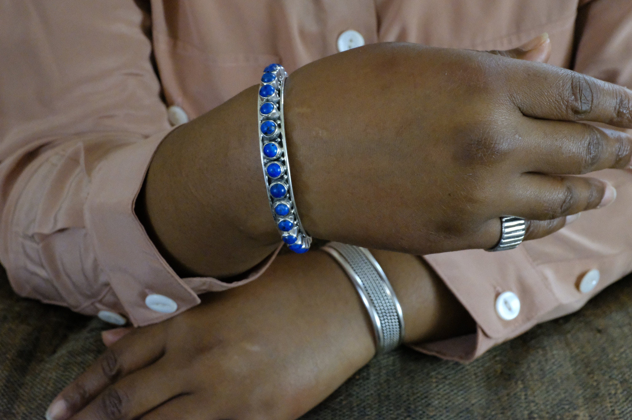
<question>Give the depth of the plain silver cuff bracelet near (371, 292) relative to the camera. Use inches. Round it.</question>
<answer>10 inches.</answer>
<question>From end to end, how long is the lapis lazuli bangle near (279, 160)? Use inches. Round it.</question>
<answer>2 inches.</answer>
